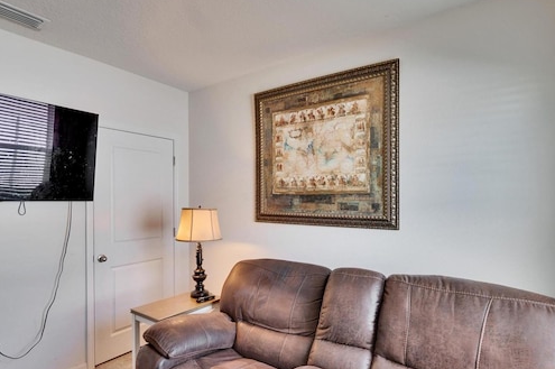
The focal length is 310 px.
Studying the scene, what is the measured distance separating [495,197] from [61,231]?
3.00 meters

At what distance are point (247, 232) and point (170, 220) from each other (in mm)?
891

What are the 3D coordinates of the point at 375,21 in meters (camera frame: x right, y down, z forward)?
(0.63, -1.04, 2.12)

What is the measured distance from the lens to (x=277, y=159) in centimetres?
268

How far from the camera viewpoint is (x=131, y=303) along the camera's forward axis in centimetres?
282

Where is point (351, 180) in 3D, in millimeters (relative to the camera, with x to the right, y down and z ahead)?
(531, -27, 2289)

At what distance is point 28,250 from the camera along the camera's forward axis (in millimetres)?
2207

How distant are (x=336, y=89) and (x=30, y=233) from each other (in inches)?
98.2

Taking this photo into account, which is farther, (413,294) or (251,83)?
(251,83)

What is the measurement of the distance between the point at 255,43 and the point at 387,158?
1270 mm

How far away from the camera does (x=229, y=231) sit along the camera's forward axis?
2.98 m

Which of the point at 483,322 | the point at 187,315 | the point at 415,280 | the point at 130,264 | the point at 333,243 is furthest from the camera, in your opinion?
the point at 130,264

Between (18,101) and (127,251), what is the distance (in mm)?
1424

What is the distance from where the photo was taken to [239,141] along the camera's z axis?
2965 millimetres

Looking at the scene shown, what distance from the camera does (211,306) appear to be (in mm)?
2430

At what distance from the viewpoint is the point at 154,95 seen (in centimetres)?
311

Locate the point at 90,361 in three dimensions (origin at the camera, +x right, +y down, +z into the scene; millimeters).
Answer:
(-1564, 1479, 2476)

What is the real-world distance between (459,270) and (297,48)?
1.90m

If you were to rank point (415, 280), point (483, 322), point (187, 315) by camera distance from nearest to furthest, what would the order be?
point (483, 322)
point (415, 280)
point (187, 315)

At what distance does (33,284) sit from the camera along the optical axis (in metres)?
2.22

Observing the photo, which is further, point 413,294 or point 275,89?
point 275,89

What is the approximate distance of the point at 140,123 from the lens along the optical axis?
297cm

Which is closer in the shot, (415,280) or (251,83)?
(415,280)
